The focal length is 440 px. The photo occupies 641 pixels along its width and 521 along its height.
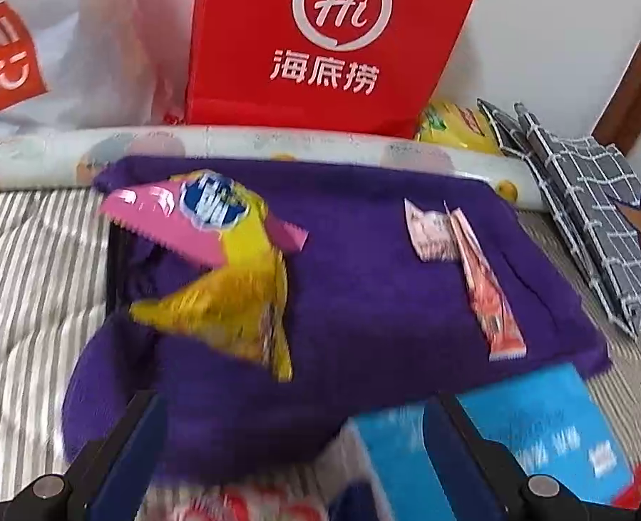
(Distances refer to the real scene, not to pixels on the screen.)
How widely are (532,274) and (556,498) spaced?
308 mm

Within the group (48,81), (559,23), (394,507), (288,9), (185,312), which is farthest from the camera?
(559,23)

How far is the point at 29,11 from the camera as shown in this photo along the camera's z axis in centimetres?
21.1

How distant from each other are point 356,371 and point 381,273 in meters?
0.09

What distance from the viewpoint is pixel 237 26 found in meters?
0.31

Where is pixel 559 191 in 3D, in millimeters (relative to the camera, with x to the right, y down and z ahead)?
(269, -80, 436)

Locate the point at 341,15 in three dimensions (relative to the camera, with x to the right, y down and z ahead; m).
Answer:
(0.020, -0.205, 0.325)

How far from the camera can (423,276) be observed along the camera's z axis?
328 mm

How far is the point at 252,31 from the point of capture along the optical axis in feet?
1.05

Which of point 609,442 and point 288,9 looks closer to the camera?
point 609,442

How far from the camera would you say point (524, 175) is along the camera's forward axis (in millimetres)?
454

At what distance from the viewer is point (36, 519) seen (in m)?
0.06

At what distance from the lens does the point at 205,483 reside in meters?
0.18

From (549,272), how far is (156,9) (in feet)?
1.44

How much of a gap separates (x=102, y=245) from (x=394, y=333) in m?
0.21

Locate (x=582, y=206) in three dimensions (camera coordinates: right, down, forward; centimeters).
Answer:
(27.6, -5.9, 40.0)

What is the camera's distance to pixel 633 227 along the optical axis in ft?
1.58

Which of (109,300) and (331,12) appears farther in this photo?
(331,12)

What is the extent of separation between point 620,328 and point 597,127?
45.8cm

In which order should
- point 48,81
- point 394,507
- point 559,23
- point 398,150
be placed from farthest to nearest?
point 559,23 → point 398,150 → point 48,81 → point 394,507

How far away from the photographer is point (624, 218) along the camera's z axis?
489 millimetres

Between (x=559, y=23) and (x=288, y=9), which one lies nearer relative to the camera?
(x=288, y=9)

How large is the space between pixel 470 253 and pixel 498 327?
2.45 inches
